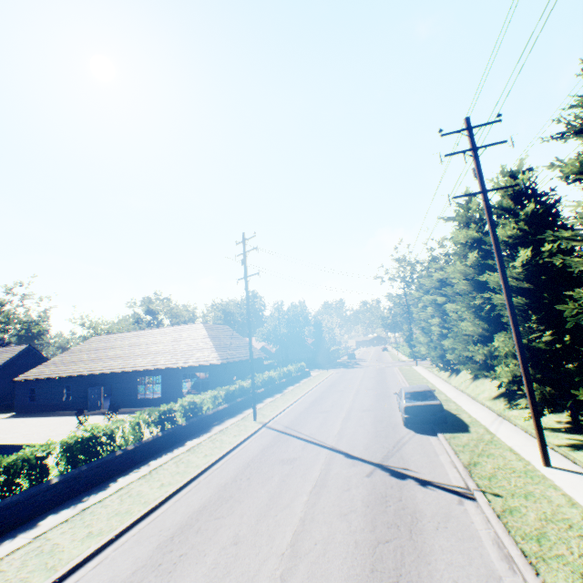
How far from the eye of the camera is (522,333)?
11914 mm

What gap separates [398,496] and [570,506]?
149 inches

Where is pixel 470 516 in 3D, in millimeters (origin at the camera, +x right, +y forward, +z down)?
(4205, 6848, 5296)

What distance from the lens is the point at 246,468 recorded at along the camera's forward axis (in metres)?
10.8

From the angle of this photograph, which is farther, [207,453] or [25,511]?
[207,453]

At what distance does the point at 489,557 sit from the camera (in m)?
5.59

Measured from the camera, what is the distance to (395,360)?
54.2m

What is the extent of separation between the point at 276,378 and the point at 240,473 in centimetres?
2005

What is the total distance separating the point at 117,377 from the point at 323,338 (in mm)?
41585

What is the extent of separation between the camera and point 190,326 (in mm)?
32312

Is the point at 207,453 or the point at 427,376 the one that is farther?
the point at 427,376

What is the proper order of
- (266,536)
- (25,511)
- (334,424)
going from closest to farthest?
1. (266,536)
2. (25,511)
3. (334,424)

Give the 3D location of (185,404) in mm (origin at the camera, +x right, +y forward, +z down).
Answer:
(-6058, 16641, 6474)

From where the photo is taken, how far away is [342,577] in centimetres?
539

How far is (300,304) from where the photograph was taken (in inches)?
2370

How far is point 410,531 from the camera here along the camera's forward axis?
6.52 m

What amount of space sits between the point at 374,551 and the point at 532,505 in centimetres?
409

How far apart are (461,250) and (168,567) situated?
2002 centimetres

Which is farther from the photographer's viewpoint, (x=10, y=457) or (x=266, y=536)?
(x=10, y=457)

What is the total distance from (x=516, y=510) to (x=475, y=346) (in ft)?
35.7

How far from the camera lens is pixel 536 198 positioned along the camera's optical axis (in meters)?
12.1

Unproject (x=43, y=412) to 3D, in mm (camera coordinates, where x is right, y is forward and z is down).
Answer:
(-25613, 30078, 12454)

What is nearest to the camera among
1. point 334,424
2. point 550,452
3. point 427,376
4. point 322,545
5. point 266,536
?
point 322,545
